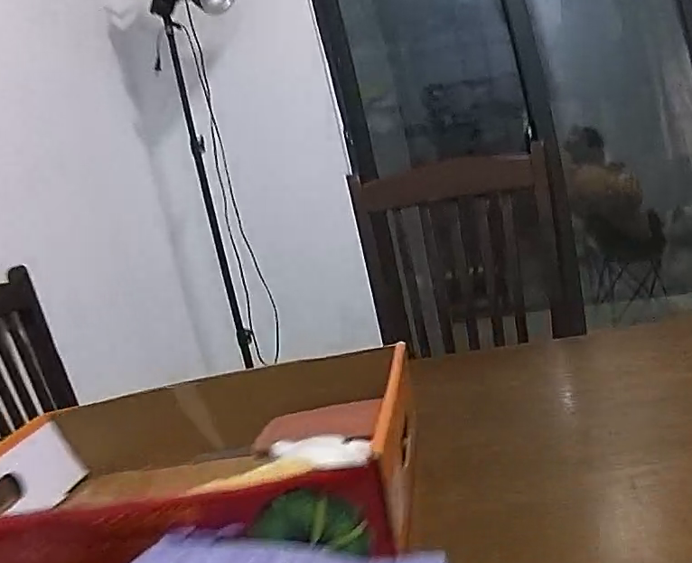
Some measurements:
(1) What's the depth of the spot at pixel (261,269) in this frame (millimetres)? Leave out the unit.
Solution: 2062
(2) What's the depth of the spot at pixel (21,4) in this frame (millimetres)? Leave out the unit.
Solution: 1461
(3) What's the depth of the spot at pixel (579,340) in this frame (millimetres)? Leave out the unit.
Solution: 651
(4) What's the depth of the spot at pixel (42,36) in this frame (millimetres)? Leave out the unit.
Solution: 1548
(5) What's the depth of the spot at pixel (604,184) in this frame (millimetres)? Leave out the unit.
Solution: 2040
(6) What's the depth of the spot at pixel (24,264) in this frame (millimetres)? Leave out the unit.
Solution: 1331
